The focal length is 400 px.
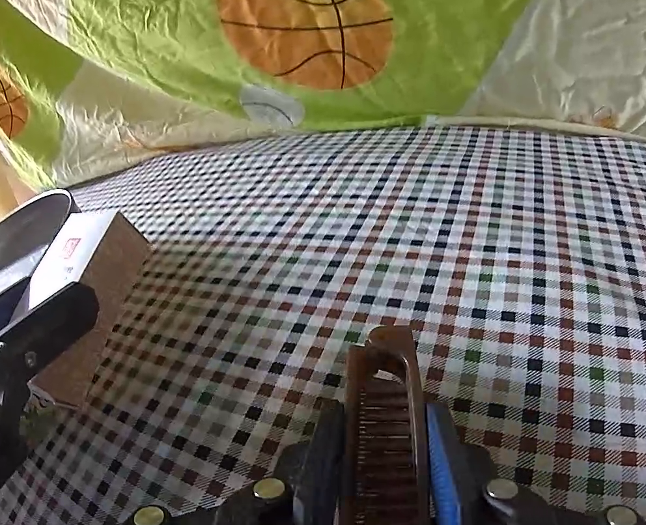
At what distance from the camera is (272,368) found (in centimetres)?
17.4

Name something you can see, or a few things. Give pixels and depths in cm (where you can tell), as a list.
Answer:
- white box [83,257]: 13.6 cm
- checked cloth [604,316]: 14.8 cm
- tin [18,231]
- brown comb [383,485]: 9.0 cm

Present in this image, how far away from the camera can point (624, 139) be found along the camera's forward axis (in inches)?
10.63

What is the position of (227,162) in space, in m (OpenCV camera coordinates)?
(-0.098, -0.102, 0.390)

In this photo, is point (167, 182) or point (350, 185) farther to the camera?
point (167, 182)

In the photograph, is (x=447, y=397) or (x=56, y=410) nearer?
(x=447, y=397)

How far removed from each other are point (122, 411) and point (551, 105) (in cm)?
38.2

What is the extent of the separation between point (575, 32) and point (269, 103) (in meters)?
0.290

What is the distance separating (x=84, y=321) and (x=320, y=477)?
0.325ft

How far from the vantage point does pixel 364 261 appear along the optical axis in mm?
219

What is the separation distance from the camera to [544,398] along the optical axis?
5.09 inches

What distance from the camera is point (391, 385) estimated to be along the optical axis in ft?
0.375

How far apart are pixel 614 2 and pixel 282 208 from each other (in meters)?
0.313

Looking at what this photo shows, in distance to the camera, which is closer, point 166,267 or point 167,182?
point 166,267

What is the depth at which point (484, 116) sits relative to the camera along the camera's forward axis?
32.2 centimetres

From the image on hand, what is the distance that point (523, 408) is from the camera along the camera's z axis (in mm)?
129

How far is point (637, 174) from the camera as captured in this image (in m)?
0.228

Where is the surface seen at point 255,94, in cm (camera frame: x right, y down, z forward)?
(-7.2, -17.0, 37.8)
